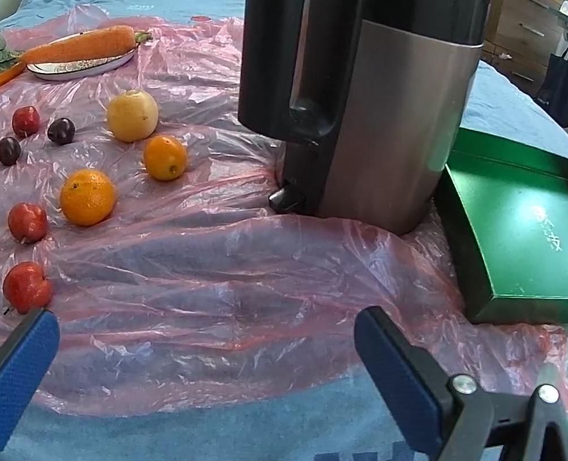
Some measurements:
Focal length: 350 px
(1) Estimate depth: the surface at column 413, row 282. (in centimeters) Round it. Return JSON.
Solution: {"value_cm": 23}
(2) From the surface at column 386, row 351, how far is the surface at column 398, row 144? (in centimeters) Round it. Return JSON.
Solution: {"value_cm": 15}
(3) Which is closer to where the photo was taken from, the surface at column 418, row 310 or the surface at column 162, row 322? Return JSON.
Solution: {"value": "surface at column 162, row 322"}
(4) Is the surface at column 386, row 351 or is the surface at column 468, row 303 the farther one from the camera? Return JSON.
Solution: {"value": "surface at column 468, row 303"}
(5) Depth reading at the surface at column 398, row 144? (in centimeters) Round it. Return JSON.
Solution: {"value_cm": 21}
